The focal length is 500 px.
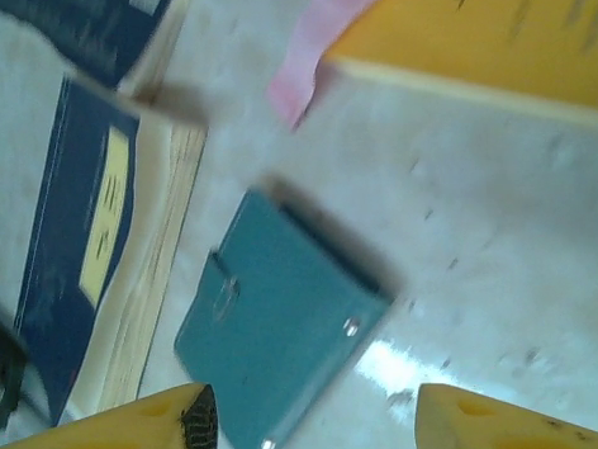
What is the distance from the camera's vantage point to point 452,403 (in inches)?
3.13

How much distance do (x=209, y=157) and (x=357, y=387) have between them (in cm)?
13.6

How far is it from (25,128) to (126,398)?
0.702 feet

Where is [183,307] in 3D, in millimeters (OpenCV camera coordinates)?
(-63, 45, 273)

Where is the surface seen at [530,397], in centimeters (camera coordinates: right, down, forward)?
(8.2, 6.1, 17.4)

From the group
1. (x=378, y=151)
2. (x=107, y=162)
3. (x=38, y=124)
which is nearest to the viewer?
(x=378, y=151)

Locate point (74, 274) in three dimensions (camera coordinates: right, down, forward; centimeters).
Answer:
(-13.5, 3.0, 30.3)

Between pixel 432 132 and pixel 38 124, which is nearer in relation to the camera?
pixel 432 132

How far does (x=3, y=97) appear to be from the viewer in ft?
1.276

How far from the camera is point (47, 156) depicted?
33.6 centimetres

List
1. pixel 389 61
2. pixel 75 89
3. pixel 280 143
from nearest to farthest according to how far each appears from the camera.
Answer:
1. pixel 389 61
2. pixel 280 143
3. pixel 75 89

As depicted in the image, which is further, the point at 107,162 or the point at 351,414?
the point at 107,162

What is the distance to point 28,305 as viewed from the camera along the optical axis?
350 mm

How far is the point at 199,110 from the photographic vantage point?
26.6 centimetres

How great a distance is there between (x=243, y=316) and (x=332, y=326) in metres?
0.048

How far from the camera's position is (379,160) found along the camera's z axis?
8.14 inches

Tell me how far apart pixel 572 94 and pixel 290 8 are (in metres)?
0.135

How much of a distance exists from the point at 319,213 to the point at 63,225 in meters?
0.183

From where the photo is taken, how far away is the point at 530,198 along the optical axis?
174 millimetres

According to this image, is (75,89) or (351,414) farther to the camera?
(75,89)

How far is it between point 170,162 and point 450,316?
15.2cm

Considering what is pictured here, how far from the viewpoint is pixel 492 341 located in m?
0.182

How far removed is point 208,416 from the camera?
91 millimetres
